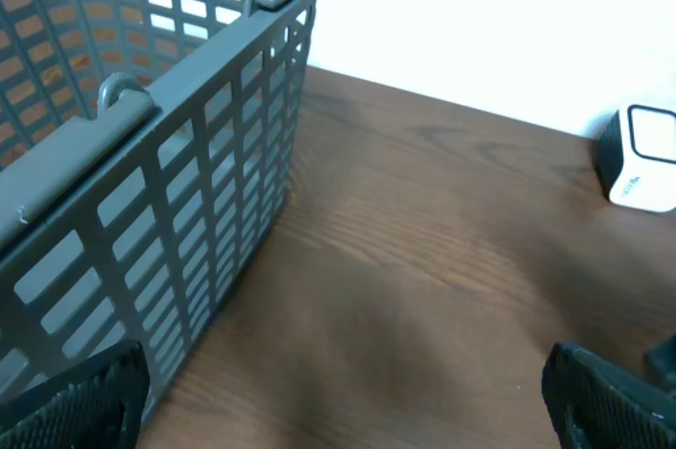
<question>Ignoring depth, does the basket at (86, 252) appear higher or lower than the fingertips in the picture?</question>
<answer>higher</answer>
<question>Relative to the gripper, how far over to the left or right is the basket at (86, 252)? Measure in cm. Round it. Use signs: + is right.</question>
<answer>-9</answer>
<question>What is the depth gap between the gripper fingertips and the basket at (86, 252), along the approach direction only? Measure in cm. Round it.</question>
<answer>6</answer>
